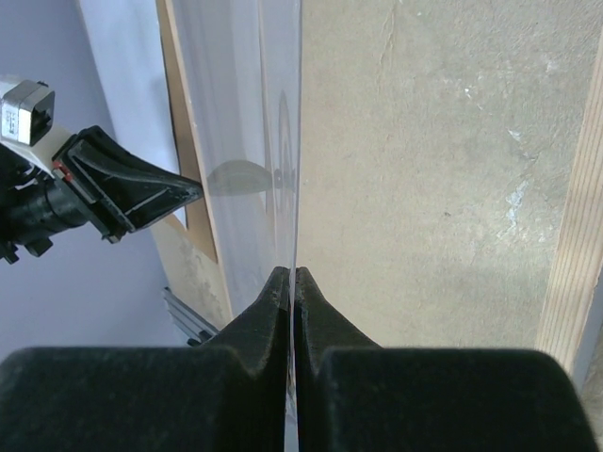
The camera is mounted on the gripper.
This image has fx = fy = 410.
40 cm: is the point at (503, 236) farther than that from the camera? no
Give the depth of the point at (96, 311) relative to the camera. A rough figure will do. I'd estimate 76 cm.
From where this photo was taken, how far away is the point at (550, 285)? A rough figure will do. I'd say 18 cm.
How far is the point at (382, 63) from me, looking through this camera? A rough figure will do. Its depth is about 21 cm.
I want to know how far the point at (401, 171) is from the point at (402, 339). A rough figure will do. The distance is about 12 cm.
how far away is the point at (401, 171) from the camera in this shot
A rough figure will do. Approximately 22 cm.
